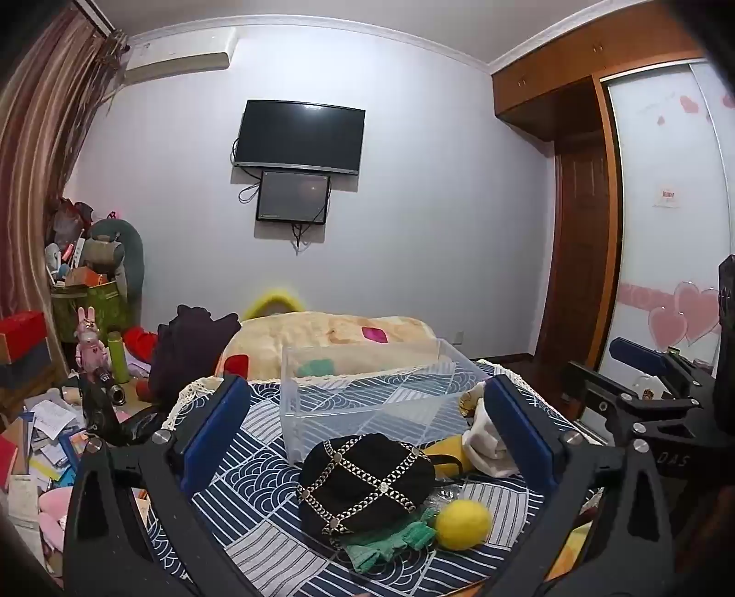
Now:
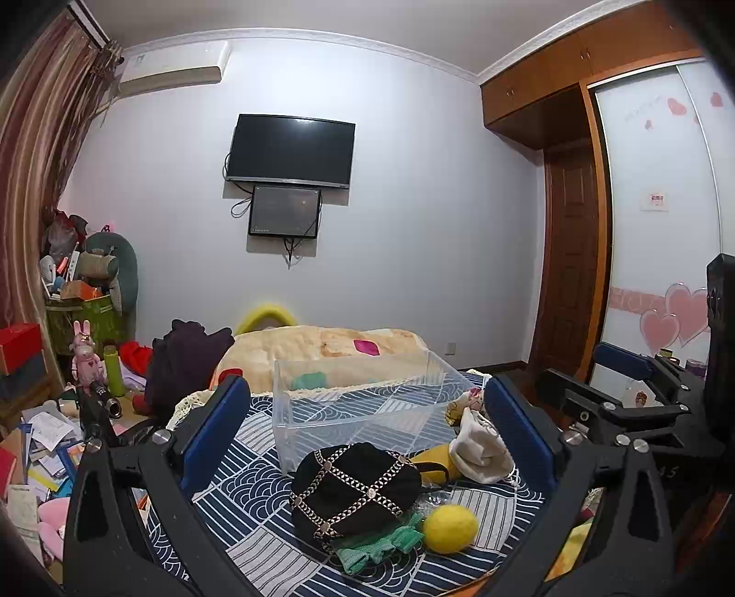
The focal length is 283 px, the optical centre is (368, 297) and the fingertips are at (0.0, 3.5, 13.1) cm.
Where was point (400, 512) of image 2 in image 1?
[413, 507]
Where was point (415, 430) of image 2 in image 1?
[426, 420]
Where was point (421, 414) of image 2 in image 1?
[432, 404]
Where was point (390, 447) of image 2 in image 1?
[402, 437]
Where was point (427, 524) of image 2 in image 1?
[439, 519]
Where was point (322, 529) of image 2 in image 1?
[331, 525]
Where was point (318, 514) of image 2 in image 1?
[326, 509]
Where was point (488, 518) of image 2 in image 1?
[500, 514]
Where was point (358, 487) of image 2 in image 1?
[370, 480]
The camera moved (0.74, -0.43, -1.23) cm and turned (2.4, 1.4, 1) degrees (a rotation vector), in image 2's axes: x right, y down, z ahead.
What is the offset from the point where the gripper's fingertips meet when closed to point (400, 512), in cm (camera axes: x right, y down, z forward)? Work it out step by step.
Same point in image 1: (413, 507)
Lens distortion: too large to triangulate
Depth by eye ≈ 17.5 cm
Right of the camera ≈ 2.5 cm
Down from the camera ≈ 17.0 cm
Offset = (right, down, depth) - fingertips = (2.5, 17.0, 17.5) - (0.0, 3.5, 13.1) = (2.5, 13.5, 4.4) cm
If I closed now, would that point be between the fingertips? no
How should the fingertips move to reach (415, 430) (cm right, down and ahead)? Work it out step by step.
Same point in image 1: (426, 420)
Lens distortion: small
Corrected for the turn = (426, 420) rotated by (-2.4, -1.4, -1) degrees = (422, 433)
Shift in x = 422 - 415 = 7 px, too small to triangulate
Depth by eye ≈ 30.2 cm
Right of the camera ≈ 5.5 cm
Down from the camera ≈ 15.6 cm
Offset = (right, down, depth) - fingertips = (5.5, 15.6, 30.2) - (0.0, 3.5, 13.1) = (5.5, 12.1, 17.1) cm
If I closed now, would that point be between the fingertips? no
